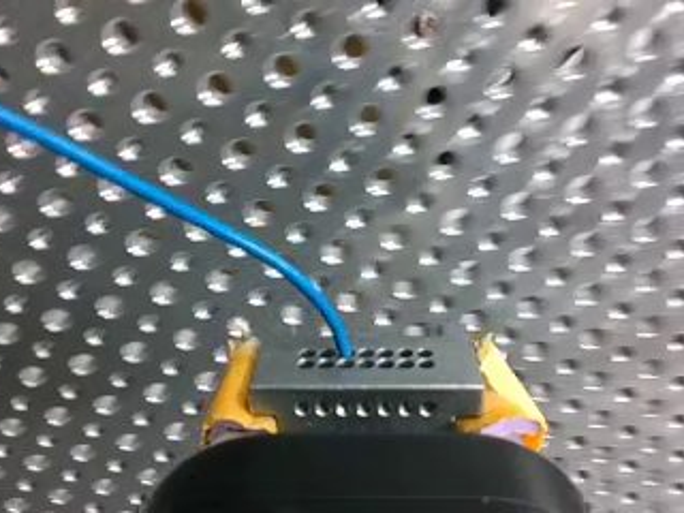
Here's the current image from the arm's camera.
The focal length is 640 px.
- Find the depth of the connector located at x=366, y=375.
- About 11.4 centimetres
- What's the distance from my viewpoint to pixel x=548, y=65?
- About 18.5 centimetres
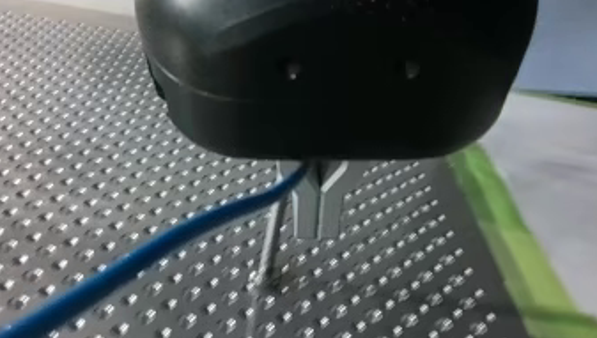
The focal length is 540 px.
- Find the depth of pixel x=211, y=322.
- About 26.4 centimetres
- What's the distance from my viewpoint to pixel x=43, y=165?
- About 35.6 centimetres
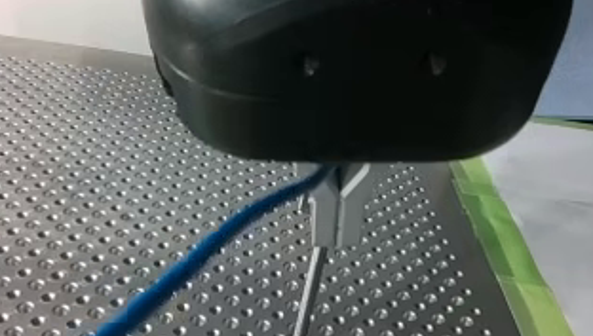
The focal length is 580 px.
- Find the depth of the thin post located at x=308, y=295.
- About 31.0 centimetres
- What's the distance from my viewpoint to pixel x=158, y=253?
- About 39.6 centimetres
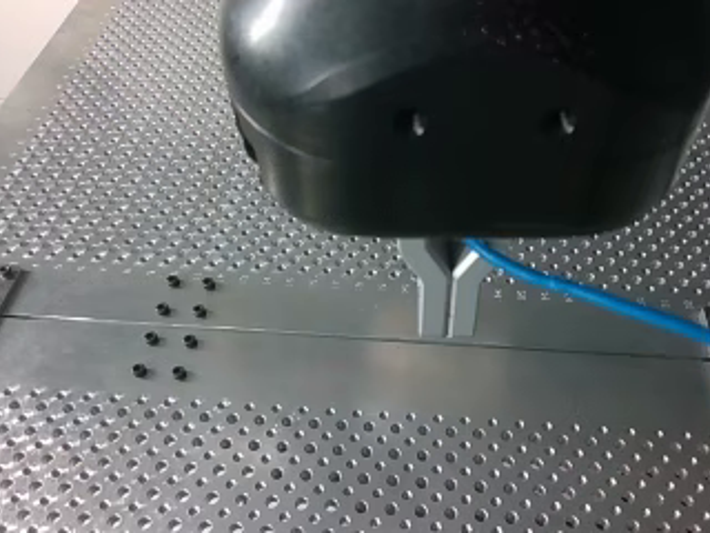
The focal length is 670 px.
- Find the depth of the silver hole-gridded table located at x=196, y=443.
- About 48.7 centimetres
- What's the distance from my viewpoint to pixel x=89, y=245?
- About 61.9 centimetres
